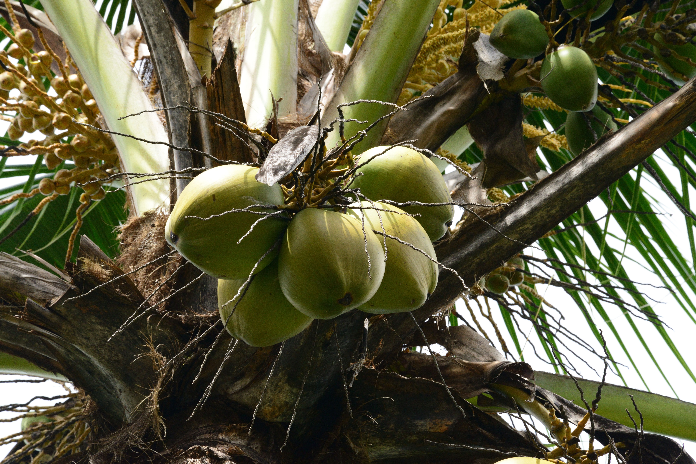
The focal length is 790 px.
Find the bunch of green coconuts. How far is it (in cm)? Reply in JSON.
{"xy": [313, 243], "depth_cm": 154.3}
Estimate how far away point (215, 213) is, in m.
1.586
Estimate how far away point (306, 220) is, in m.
1.577
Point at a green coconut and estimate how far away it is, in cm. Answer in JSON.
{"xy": [228, 226], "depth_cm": 157.9}
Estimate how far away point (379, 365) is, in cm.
217.1
